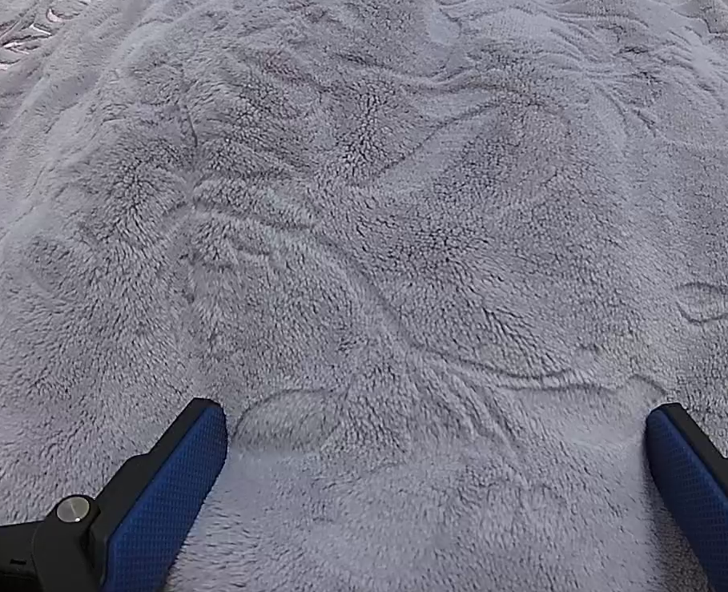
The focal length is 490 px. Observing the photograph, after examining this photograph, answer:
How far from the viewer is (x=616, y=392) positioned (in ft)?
0.31

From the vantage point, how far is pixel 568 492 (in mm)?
87

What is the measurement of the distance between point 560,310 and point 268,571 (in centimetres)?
8.2

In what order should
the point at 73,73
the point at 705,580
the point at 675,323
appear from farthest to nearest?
the point at 73,73
the point at 675,323
the point at 705,580

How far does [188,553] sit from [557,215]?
11.3 centimetres

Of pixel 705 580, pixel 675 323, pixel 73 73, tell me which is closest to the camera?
pixel 705 580

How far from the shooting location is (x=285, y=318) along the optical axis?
4.12 inches

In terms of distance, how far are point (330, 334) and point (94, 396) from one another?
0.06 metres

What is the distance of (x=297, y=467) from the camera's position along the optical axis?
94 mm

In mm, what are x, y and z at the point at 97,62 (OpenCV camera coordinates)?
(-107, -85, 156)

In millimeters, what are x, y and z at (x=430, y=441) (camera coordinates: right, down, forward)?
(12, 29, 94)

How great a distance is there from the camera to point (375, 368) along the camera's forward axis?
0.10m

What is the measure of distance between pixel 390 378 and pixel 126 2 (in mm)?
205

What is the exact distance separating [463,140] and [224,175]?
0.06 metres

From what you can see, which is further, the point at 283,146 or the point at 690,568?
the point at 283,146

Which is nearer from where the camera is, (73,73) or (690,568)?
(690,568)

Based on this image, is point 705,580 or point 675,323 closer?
point 705,580

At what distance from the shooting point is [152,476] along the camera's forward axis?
0.08m

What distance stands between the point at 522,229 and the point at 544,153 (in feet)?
0.08

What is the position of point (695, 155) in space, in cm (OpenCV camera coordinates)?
(9.6, -4.0, 11.6)

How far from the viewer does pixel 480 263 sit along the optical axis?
109 mm

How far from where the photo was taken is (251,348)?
102 millimetres

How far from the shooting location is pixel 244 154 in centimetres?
11.5
